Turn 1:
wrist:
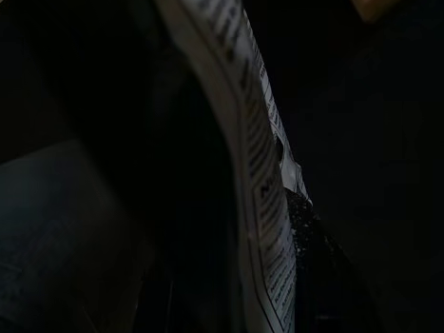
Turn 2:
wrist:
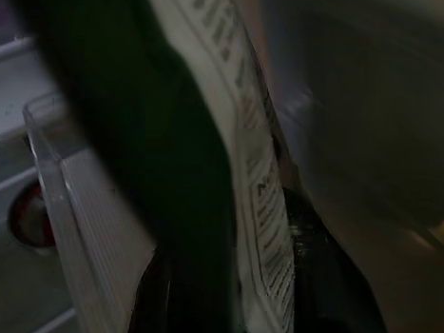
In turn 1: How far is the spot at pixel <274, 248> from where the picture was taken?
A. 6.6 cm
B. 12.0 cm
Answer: A.
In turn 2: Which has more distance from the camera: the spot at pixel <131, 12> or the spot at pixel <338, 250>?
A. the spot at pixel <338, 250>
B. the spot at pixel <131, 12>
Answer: A.
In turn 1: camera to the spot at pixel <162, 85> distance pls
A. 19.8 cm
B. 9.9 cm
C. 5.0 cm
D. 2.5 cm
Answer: C.
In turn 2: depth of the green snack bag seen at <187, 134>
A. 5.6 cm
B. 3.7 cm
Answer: A.
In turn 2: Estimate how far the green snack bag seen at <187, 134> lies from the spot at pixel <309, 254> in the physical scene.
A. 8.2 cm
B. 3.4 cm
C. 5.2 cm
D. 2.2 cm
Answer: B.
